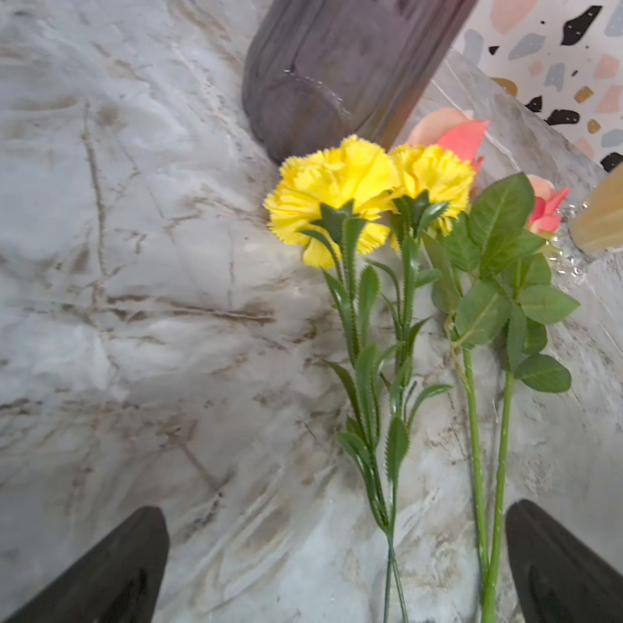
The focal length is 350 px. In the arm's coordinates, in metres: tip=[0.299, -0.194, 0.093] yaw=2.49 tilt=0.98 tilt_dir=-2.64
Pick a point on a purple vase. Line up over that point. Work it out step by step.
Purple vase: at (346, 54)
Going straight down, the gripper lands at: (243, 504)
Offset right in the picture: about 0.011 m
Offset up in the picture: about 0.193 m
Picture right, in the arm's axes = (cos(yaw), sin(yaw)) = (cos(2.49), sin(2.49)) = (-0.795, 0.606)
Picture up, in the arm's axes = (-sin(yaw), cos(yaw)) = (-0.606, -0.795)
Move = offset right * picture right + offset up * picture up = 0.011 * (-0.795, 0.606) + 0.193 * (-0.606, -0.795) = (-0.126, -0.147) m
Target = tip + move = (0.299, -0.194) + (-0.126, -0.147) = (0.173, -0.341) m
Length of the move = sqrt((-0.126)^2 + (-0.147)^2) = 0.194 m
Already lined up (within 0.02 m)? 0.194 >= 0.02, so no
